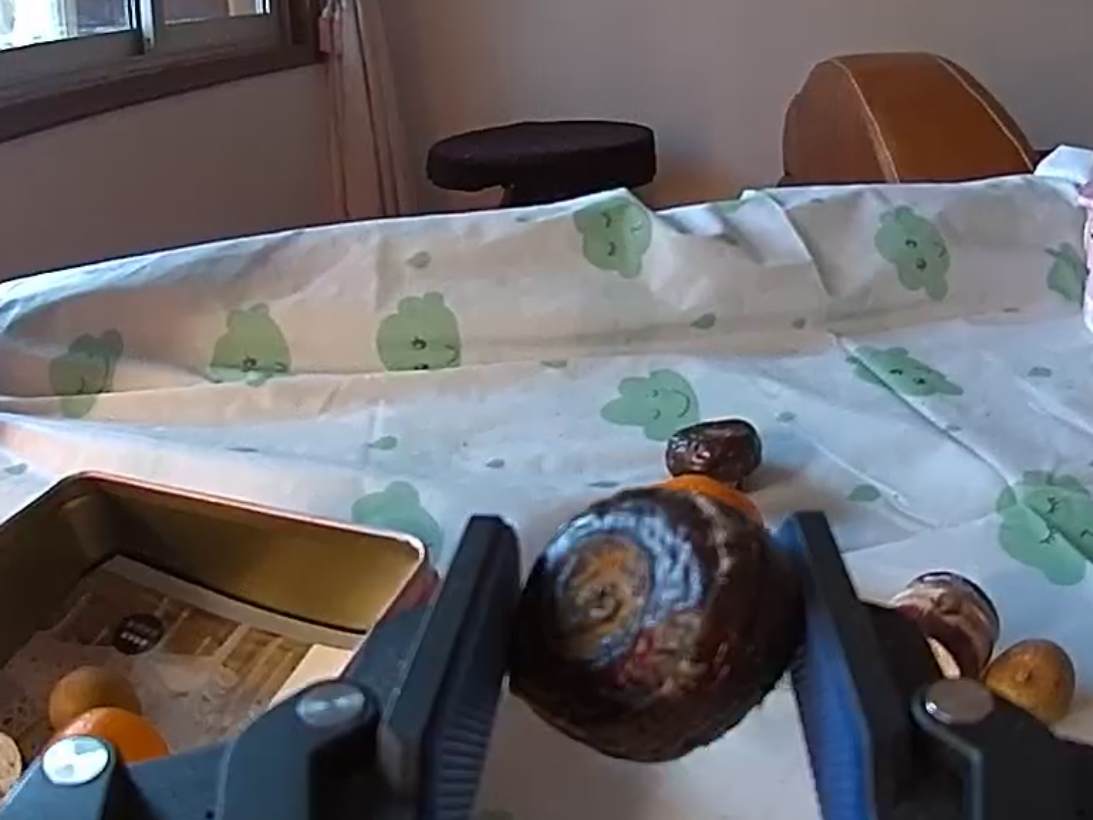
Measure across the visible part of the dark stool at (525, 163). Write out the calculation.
Actual size ≈ 57.6 cm
Endpoints: (428, 163), (655, 163)
Size in the image = 655 - 428 = 227 px
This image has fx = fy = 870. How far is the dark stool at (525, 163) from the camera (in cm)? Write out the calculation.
Depth = focal length · actual size / size in the image = 870 · 57.6 / 227 = 220.8 cm
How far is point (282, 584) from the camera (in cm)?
24.9
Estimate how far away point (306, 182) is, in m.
2.20
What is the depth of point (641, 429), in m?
0.38
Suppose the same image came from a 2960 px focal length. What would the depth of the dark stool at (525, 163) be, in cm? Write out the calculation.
Depth = focal length · actual size / size in the image = 2960 · 57.6 / 227 = 751.1 cm
